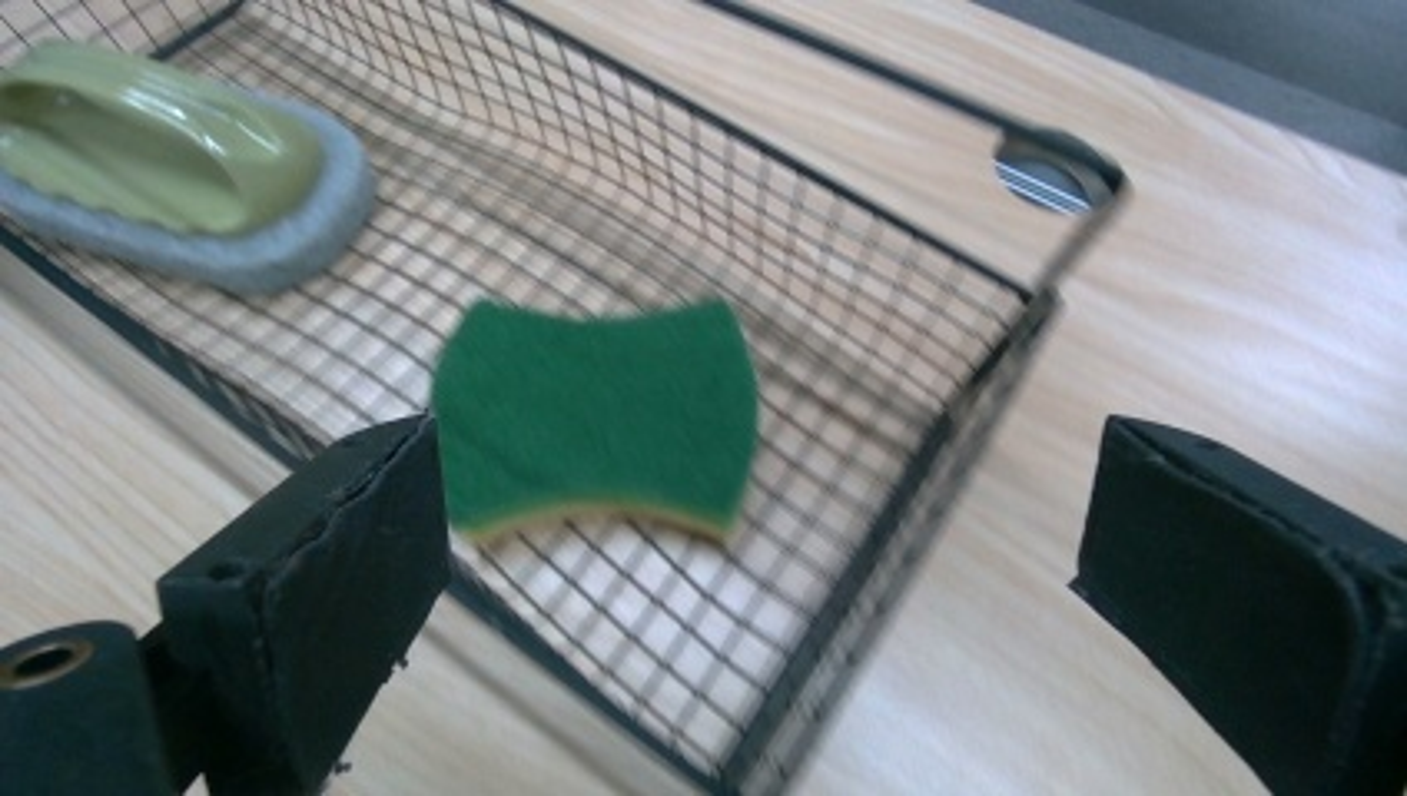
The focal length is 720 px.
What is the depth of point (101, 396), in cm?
24.5
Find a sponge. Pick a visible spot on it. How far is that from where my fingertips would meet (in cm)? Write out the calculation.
Where the fingertips would meet: at (759, 439), depth ≈ 11.2 cm
Sponge: at (595, 412), depth ≈ 21.9 cm
Ahead = object depth - fingertip depth = 21.9 - 11.2 = 10.7 cm
Right of the fingertips ≈ -4.1 cm
Down from the fingertips ≈ -0.2 cm
Total distance = √(ahead² + right² + down²) = √(10.7² + (-4.1)² + (-0.2)²) = 11.5 cm
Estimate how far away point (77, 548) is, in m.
0.22
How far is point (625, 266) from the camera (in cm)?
27.5
